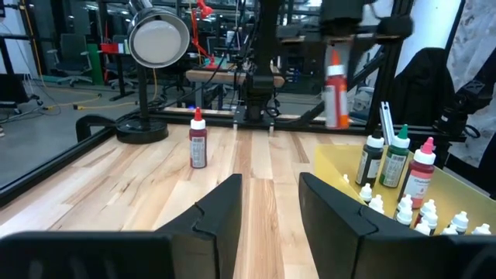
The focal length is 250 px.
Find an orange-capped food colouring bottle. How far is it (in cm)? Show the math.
Pixel: (335, 93)
Endpoints: (333, 49), (337, 128)
Span in the image = √((337 − 333)² + (128 − 49)²) = 79 px
True span ≈ 11.8 cm
Distance = focal length × true span / span in the image = 250 × 11.8 / 79 = 37.3 cm
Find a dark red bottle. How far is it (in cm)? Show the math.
Pixel: (198, 127)
Endpoints: (198, 108), (198, 167)
Span in the image = 167 − 108 = 59 px
True span ≈ 11.9 cm
Distance = focal length × true span / span in the image = 250 × 11.9 / 59 = 50.4 cm
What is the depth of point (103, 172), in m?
0.47
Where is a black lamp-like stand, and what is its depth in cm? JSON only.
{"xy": [142, 130], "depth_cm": 60.8}
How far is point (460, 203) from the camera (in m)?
0.37
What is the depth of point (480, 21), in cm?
226.8
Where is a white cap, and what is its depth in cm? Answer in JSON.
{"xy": [374, 142], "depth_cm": 45.0}
